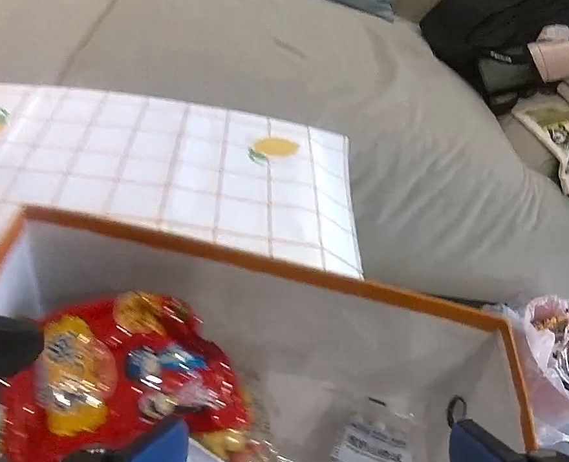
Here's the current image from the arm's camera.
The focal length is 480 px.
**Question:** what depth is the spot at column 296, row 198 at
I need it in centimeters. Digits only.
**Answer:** 48.7

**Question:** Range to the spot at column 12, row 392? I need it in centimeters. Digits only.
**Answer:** 20.4

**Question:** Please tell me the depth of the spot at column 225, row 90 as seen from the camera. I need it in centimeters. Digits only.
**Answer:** 60.9

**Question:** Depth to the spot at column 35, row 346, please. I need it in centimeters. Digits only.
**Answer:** 12.1

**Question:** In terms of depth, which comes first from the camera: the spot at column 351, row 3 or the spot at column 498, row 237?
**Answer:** spot at column 498, row 237

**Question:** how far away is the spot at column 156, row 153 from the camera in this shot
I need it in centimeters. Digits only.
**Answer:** 48.3

